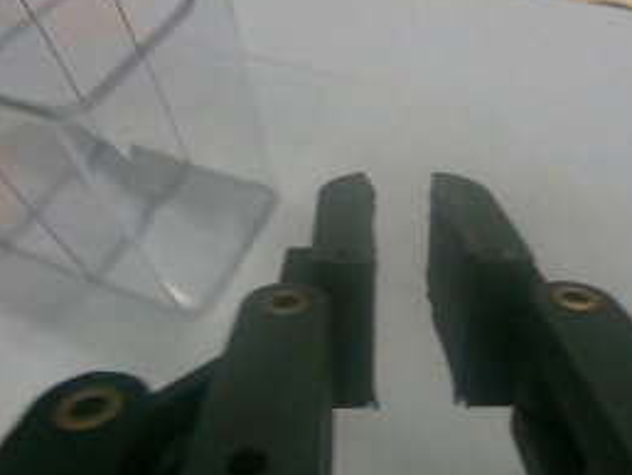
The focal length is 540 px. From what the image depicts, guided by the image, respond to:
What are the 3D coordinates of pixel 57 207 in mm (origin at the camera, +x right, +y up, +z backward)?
(-69, 8, -150)

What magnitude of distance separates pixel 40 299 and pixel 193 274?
0.183ft

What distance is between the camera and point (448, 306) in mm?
86

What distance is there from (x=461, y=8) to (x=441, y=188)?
0.212 meters

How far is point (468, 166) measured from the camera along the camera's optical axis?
206 mm

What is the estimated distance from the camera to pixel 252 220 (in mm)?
196

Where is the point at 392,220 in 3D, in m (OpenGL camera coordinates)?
(0.028, 0.006, -0.194)

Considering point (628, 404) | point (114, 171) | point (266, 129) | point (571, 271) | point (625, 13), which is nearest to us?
point (628, 404)

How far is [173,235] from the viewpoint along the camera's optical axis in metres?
0.160

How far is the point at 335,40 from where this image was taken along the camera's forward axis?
0.261 metres

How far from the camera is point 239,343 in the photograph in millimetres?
67

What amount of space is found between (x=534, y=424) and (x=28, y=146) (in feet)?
0.388

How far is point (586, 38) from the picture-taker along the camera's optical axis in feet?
0.808

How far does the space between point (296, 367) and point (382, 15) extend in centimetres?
24.9

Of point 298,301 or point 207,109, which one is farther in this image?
point 207,109

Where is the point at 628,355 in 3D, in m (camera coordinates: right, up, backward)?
(0.036, -0.014, -0.059)

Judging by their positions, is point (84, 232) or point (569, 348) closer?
point (569, 348)

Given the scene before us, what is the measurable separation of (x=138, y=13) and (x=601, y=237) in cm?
17.0

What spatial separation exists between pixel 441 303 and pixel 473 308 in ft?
0.042

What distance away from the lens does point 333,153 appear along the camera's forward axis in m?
0.217

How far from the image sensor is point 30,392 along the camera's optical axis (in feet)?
0.557

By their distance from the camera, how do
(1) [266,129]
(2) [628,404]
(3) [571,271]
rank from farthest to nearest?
(1) [266,129] > (3) [571,271] > (2) [628,404]

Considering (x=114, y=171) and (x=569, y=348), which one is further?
(x=114, y=171)
